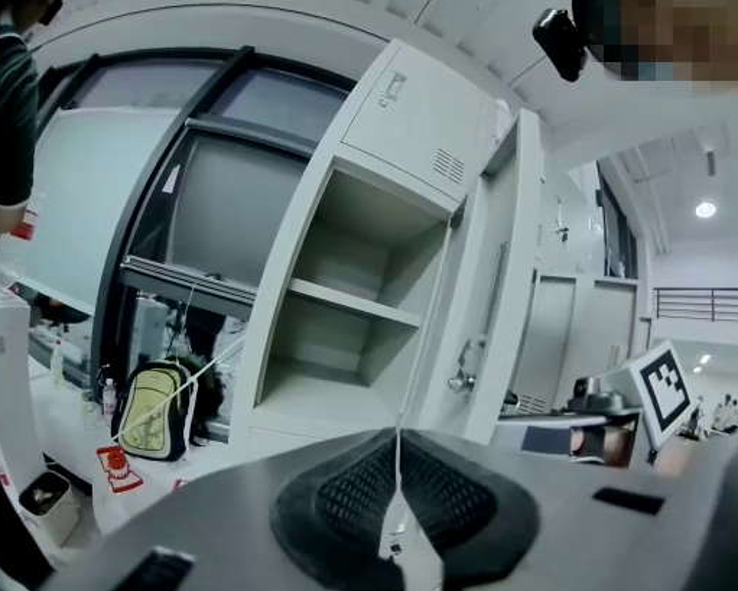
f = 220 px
How far is the point at [585, 393] from where the picture was taken? (Unit: inches) Tell me briefly.
Somewhere near 5 inches.
Find the distance between the point at [292, 327] and the point at [540, 321]. (Unit: inches) Tell me briefly.
Close to 29 inches.
depth from camera for the point at [540, 321]
(Unit: inches) Tell me briefly.
Estimated at 18 inches.
What's the z-distance of the point at [331, 168] from the camera? (Unit: inches) Tell me briefly.
Roughly 14 inches.
Please tell me the depth of the point at [415, 234] as seen from the camera. (Unit: inches) Tell me briefly.
It's about 23 inches away.
Which sits further from the lens, the point at [348, 140] or the point at [224, 411]? Tell me briefly.
The point at [224, 411] is the farther one.
Length of the straight line joining the point at [331, 168] and the point at [224, 411]? (Unit: inches) Tell me briefly.
I'd say 51 inches.
If I drew a straight line from the point at [348, 140] to the point at [585, 393], how long would it be? (Unit: inches) Tell me briefly.
~19 inches
